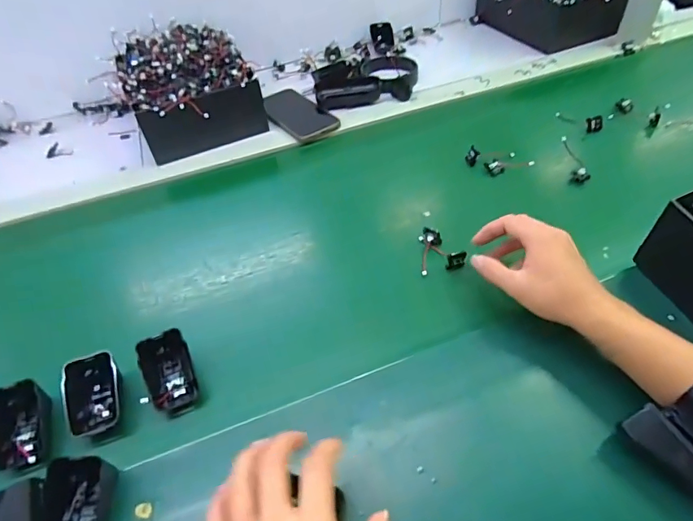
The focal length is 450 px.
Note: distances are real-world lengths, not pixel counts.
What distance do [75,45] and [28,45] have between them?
0.12m

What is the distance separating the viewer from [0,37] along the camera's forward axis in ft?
4.09

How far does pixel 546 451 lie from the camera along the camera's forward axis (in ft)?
1.25

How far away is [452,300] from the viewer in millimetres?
483

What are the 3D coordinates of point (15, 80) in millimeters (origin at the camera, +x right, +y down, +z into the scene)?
(-936, -510, 1286)

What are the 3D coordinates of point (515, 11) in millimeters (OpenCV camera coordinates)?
(322, -474, 865)

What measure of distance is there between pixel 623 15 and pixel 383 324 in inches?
30.41

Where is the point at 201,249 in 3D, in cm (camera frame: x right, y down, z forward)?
(-27.4, -2.1, 85.8)

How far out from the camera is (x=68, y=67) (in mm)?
1350

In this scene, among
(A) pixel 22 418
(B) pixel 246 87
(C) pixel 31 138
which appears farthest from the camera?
(C) pixel 31 138

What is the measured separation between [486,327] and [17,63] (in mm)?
1484

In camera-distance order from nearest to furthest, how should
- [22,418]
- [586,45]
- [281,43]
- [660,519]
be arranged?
[660,519], [22,418], [586,45], [281,43]

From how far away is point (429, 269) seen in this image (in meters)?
0.51

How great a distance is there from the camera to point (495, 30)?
3.115 ft

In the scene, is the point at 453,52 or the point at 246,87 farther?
the point at 453,52

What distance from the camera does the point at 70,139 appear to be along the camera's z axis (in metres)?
0.75

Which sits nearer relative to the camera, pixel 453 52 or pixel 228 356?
pixel 228 356

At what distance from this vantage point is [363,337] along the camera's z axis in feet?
1.61

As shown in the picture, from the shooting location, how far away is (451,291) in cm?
49.0

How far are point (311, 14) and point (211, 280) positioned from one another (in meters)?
1.23

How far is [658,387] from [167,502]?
15.64 inches

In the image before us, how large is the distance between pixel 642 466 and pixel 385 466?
0.644ft

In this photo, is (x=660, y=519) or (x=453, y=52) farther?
(x=453, y=52)
